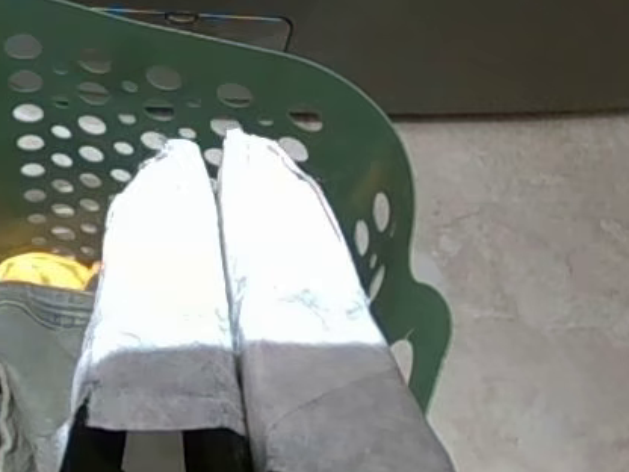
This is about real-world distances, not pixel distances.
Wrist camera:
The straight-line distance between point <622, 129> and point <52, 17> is 58 centimetres.
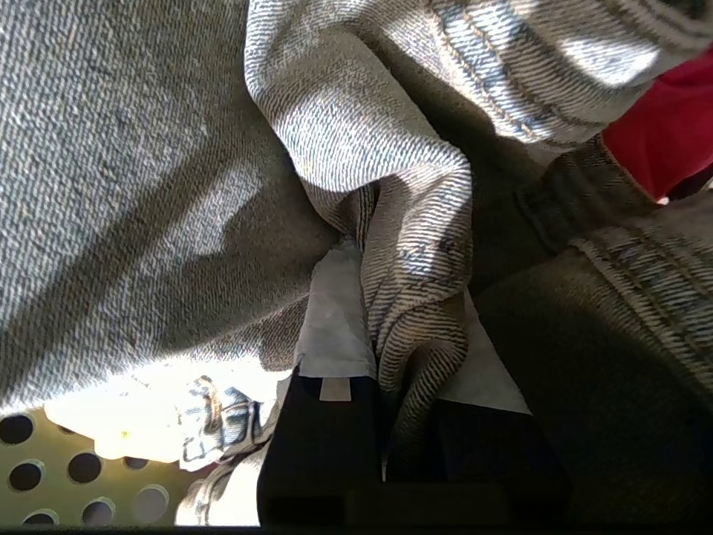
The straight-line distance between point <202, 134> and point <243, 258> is 3 centimetres.
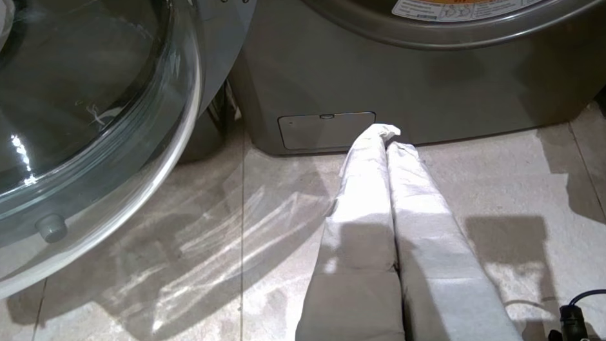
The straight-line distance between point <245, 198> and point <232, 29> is 48 centimetres.
